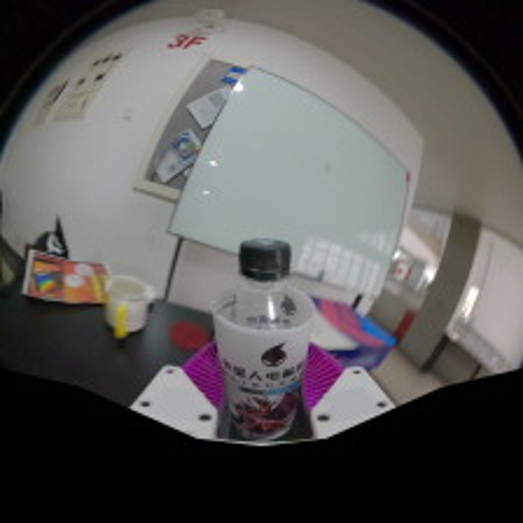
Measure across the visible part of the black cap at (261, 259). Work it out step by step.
True size ≈ 2.4 cm
Endpoints: (241, 259), (290, 259)
Apparent size = 290 - 241 = 49 px
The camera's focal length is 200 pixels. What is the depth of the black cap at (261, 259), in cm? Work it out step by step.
Depth = focal length × true size / apparent size = 200 × 2.4 / 49 = 9.8 cm
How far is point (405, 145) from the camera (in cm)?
136.8
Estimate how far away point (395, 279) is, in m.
3.69
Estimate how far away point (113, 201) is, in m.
0.95
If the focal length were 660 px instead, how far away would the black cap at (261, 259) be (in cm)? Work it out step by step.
Depth = focal length × true size / apparent size = 660 × 2.4 / 49 = 32.3 cm
